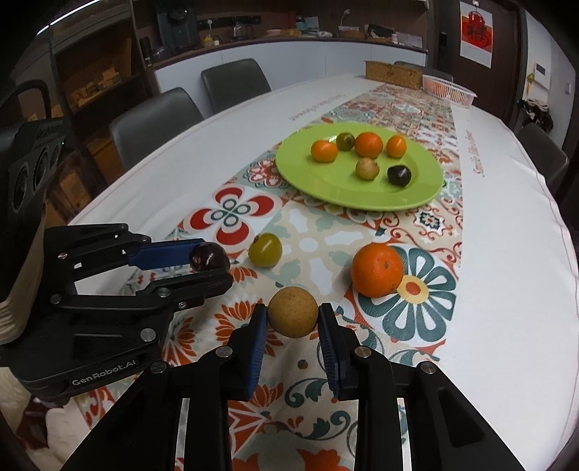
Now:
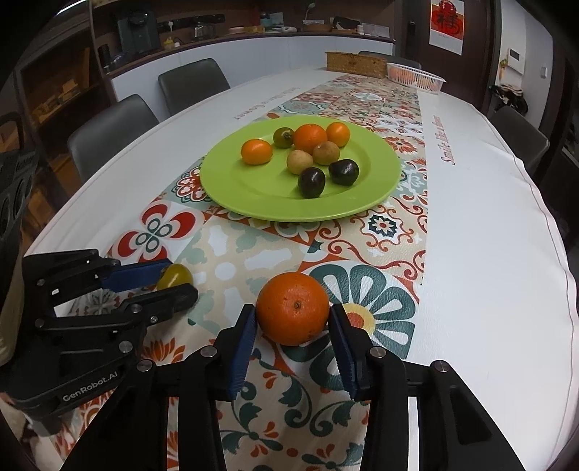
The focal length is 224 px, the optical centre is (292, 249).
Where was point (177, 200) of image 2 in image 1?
[251, 185]
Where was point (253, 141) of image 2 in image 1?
[322, 142]
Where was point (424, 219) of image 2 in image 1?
[460, 219]
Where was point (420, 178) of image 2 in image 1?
[457, 186]
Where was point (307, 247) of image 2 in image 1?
[374, 231]
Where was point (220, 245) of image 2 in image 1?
[301, 224]
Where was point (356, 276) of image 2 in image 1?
[413, 256]
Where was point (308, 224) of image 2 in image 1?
[374, 213]
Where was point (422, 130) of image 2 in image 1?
[457, 143]
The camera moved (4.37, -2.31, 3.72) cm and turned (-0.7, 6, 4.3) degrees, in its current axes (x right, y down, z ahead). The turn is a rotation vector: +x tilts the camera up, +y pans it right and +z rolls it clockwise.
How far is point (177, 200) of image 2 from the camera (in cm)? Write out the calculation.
Match in image 1: (251, 185)
Lens distortion: too large to triangulate
Depth ≈ 22.1 cm
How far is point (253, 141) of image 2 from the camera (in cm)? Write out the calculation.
Match in image 1: (322, 142)
Lens distortion: too large to triangulate
Depth ≈ 22.2 cm
